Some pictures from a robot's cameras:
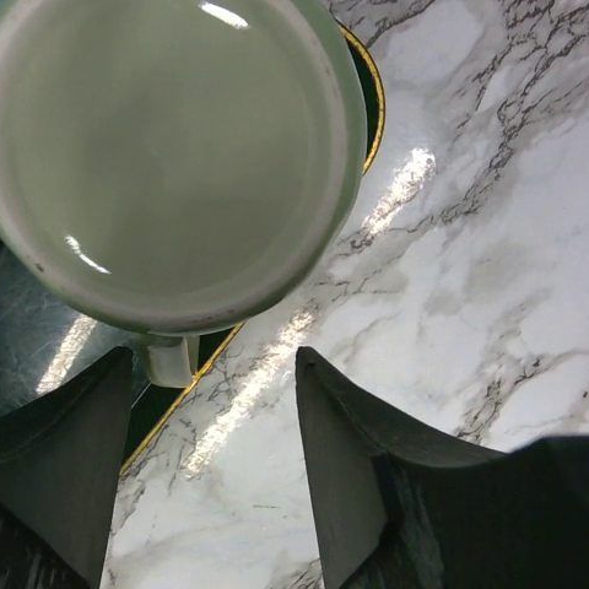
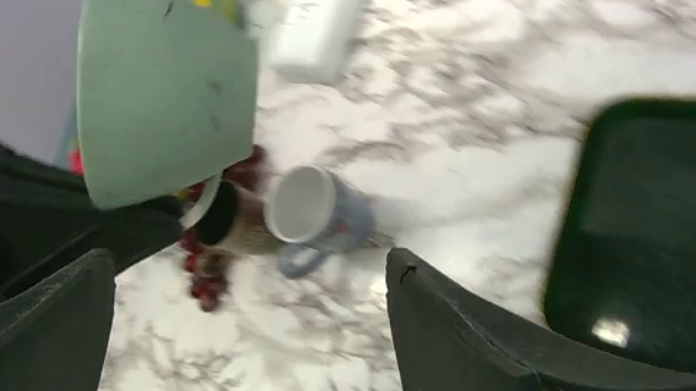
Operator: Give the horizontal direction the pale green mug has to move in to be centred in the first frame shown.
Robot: Right
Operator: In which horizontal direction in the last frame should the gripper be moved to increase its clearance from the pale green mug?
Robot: Right
